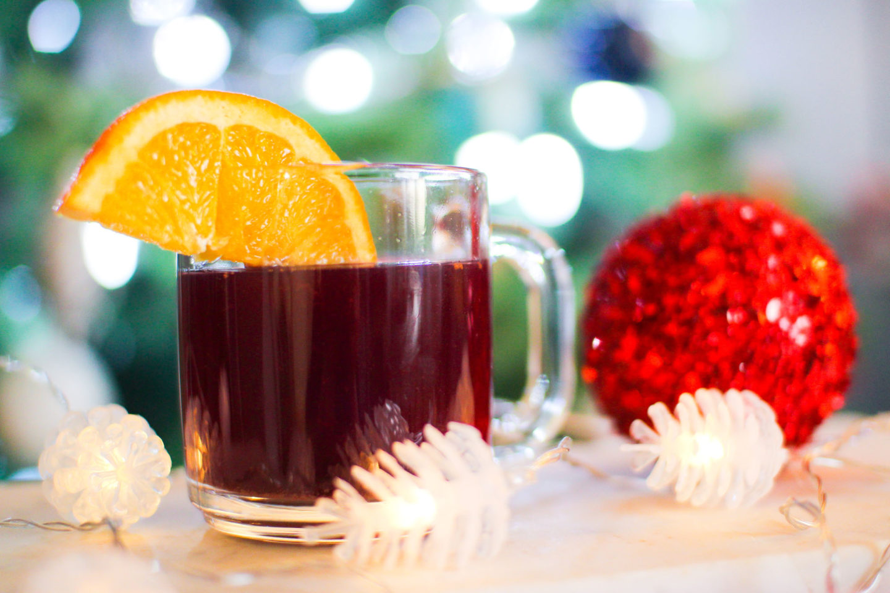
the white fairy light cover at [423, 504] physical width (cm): 2.9
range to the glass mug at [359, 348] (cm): 27.6
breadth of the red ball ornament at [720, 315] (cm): 7.4
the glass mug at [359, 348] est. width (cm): 10.3
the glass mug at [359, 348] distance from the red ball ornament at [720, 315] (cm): 10.2
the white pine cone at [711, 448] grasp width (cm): 3.0
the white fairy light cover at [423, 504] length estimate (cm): 4.5
